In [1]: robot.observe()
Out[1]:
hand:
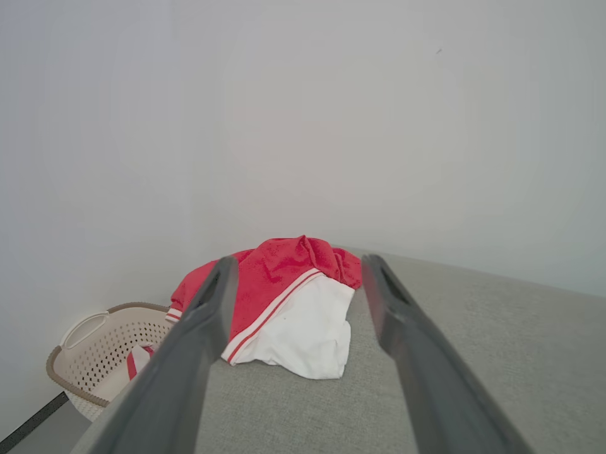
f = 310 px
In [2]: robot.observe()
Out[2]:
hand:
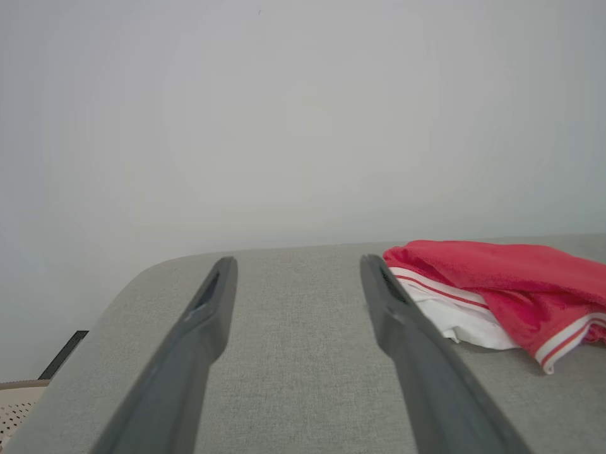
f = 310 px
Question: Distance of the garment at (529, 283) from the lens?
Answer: 279 millimetres

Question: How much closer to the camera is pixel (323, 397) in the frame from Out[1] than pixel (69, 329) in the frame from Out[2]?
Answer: 500 millimetres

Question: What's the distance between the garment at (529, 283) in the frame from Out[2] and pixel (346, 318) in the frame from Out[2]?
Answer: 177 millimetres

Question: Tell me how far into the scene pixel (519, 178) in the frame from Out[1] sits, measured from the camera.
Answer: 572 millimetres

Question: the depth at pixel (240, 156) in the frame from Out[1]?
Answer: 739 millimetres

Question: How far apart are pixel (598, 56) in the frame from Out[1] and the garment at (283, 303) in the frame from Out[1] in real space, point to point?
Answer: 623 millimetres

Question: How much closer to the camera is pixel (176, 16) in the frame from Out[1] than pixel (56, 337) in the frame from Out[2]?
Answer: 112 millimetres

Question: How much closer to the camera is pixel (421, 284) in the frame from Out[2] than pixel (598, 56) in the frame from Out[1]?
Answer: 129 millimetres

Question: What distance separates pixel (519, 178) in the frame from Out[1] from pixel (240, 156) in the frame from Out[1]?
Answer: 584 millimetres

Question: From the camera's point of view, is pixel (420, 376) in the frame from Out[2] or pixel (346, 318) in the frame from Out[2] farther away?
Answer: Pixel (346, 318) in the frame from Out[2]

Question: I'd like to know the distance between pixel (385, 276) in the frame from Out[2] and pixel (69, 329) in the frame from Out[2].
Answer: 963 millimetres

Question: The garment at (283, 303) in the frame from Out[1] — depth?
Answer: 364 millimetres

